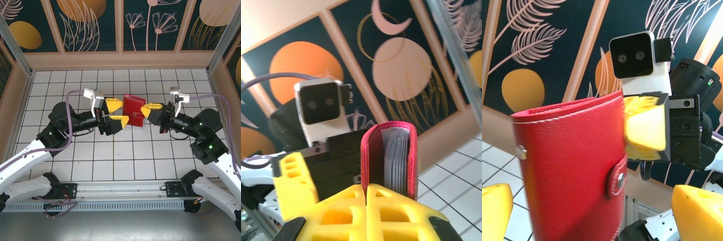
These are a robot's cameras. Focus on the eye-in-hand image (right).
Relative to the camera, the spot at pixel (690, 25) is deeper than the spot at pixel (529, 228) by 11 centimeters.
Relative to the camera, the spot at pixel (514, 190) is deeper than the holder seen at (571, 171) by 49 centimeters.
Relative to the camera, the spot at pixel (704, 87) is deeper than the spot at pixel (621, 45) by 6 centimeters.
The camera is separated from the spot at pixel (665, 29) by 61 centimeters.
